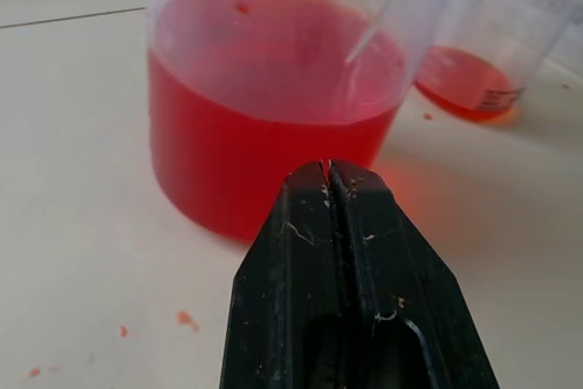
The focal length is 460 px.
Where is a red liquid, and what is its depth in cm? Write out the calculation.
Position in the image: (455, 79)
Endpoints: (453, 114), (481, 58)
Span in the image = √((481 − 453)² + (114 − 58)²) = 63 px
Actual span ≈ 3.3 cm
Distance = focal length × actual span / span in the image = 460 × 3.3 / 63 = 24.1 cm
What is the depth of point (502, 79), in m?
0.23
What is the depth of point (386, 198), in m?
0.07
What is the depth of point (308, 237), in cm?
6.6
